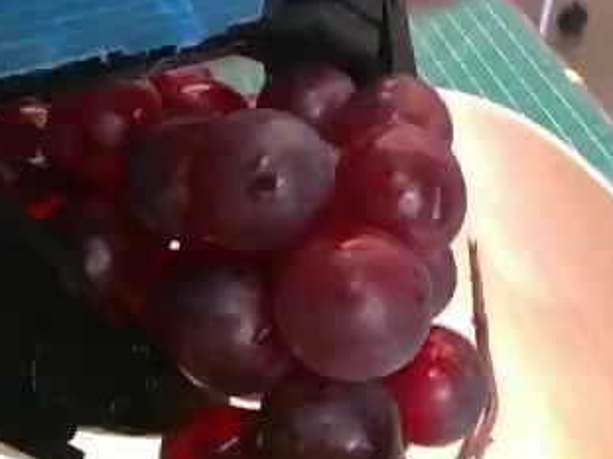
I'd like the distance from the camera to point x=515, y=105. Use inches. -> It's about 14 inches away.
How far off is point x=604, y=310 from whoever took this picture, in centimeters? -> 25 centimeters from the camera.
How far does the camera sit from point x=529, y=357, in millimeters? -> 262 millimeters or so.
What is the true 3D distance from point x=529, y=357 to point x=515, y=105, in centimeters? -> The distance is about 13 centimeters.
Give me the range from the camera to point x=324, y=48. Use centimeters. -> 12 centimeters, roughly.
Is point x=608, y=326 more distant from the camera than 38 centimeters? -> nope
